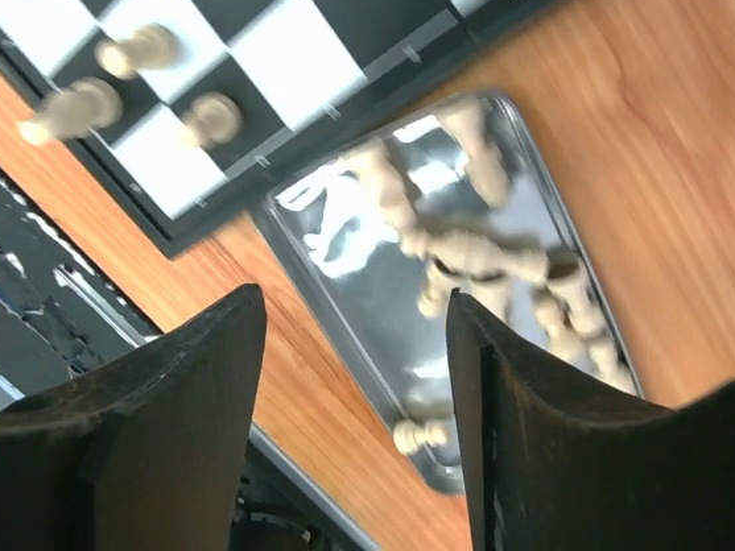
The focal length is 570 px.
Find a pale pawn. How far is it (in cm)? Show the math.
Pixel: (415, 438)
Edge pixels: (393, 441), (446, 426)
Apparent span = sqrt((446 - 393)^2 + (441 - 426)^2) = 55 px
Physical span: about 2.8 cm
Distance from the camera = focal length * physical span / apparent span = 570 * 2.8 / 55 = 29.0 cm
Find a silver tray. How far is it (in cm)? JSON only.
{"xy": [355, 277], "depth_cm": 25.9}
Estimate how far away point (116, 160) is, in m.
0.23
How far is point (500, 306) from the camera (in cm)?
23.4
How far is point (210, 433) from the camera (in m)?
0.10
